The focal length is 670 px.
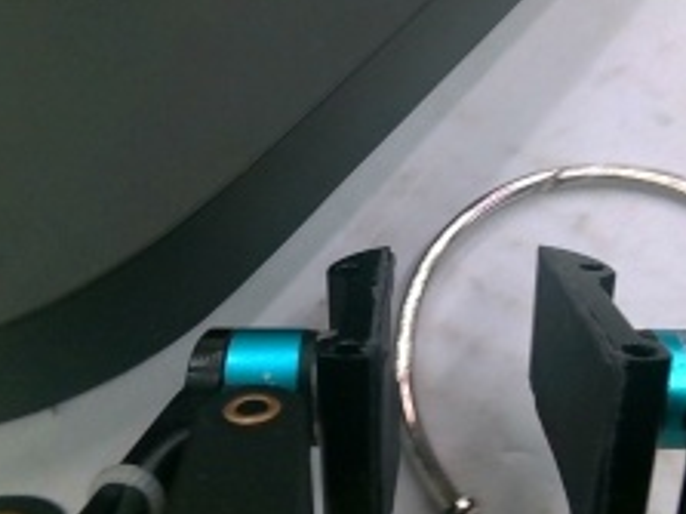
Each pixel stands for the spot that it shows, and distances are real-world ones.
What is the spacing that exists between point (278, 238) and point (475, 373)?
0.044m

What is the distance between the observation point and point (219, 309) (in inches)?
4.86

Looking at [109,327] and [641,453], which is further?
[109,327]

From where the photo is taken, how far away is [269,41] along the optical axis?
0.155 m

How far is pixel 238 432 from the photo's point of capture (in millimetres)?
66

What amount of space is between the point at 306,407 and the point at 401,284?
5.7cm

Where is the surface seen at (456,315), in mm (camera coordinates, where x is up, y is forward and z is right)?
(-11, 123, 21)

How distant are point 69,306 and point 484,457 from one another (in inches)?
2.70

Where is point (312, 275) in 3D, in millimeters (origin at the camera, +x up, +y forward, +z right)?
(-4, 127, -5)

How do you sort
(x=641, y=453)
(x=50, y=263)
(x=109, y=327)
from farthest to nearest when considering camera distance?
(x=50, y=263) > (x=109, y=327) > (x=641, y=453)

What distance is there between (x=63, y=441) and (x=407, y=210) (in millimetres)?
74

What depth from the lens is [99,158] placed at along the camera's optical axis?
0.456ft

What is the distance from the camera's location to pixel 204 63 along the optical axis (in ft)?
0.497

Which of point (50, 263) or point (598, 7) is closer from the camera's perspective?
point (50, 263)

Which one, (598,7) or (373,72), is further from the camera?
(598,7)

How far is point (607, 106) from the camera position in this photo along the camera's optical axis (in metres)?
0.148

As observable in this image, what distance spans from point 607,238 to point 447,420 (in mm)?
51

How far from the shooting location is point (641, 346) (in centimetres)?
6.9

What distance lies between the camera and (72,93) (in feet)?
0.483

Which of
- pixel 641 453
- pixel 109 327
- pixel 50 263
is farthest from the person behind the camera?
pixel 50 263

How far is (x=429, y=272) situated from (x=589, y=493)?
60mm

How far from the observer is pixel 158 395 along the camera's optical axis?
0.381ft

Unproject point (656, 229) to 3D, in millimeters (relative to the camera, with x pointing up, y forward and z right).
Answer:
(6, 132, 64)
